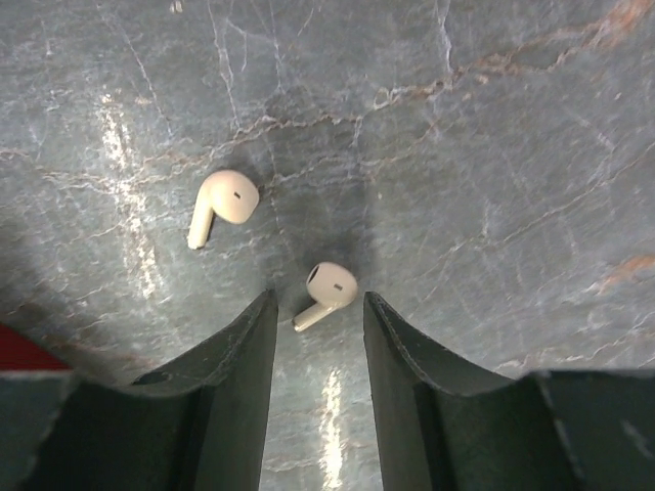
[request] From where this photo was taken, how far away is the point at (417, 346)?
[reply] The camera sees the point at (417, 346) at a depth of 3.7 inches.
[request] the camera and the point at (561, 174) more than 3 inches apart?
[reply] Yep
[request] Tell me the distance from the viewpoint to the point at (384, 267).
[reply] In this image, the depth of the point at (384, 267) is roughly 6.1 inches.
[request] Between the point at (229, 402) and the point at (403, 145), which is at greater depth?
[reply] Between the point at (403, 145) and the point at (229, 402), the one that lies farther from the camera is the point at (403, 145).
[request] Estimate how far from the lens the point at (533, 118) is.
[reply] From where the picture was taken, the point at (533, 118) is about 5.5 inches away.
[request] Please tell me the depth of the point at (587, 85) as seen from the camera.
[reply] The distance between the lens and the point at (587, 85) is 5.4 inches.
